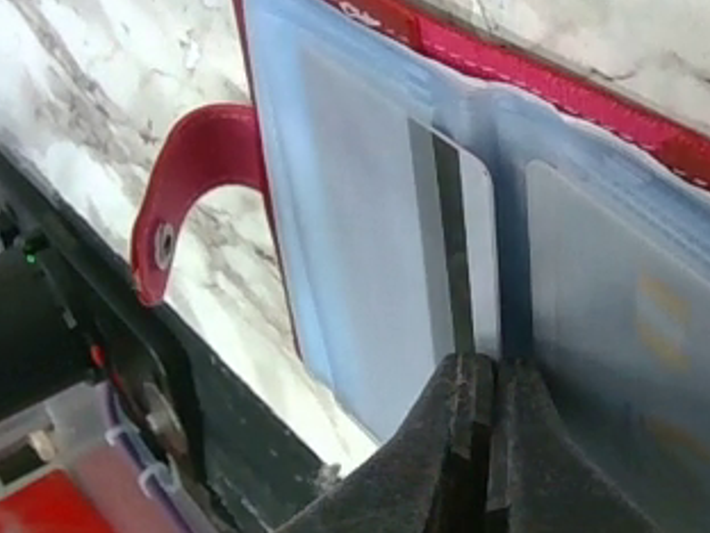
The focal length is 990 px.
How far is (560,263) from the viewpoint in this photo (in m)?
0.124

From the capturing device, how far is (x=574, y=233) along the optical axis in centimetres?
11.9

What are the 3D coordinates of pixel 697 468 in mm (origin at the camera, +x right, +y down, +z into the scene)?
(41, 24, 114)

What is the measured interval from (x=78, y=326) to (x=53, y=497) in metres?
0.436

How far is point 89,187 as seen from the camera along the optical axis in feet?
1.195

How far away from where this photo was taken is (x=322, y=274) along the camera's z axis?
192 mm

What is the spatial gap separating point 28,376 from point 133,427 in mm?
94

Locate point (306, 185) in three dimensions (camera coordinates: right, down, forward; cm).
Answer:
(-0.8, -1.5, 18.1)

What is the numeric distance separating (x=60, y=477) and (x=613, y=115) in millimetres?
782

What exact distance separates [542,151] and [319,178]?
63 mm

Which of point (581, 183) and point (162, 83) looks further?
point (162, 83)

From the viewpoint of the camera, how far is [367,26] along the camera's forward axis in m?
0.146

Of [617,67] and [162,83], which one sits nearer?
[617,67]

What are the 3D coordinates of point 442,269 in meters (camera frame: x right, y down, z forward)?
(0.014, 0.000, 0.151)

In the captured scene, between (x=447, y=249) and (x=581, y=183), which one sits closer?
(x=581, y=183)

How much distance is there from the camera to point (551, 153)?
0.387ft

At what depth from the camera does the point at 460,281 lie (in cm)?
14.7

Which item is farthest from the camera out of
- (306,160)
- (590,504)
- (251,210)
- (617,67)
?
(251,210)

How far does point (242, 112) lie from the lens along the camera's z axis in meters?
0.201

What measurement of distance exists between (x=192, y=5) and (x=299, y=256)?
5.9 centimetres

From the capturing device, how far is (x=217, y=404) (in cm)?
35.2

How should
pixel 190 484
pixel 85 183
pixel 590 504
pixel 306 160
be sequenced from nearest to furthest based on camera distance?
pixel 590 504 → pixel 306 160 → pixel 85 183 → pixel 190 484

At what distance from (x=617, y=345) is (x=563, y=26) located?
0.131ft
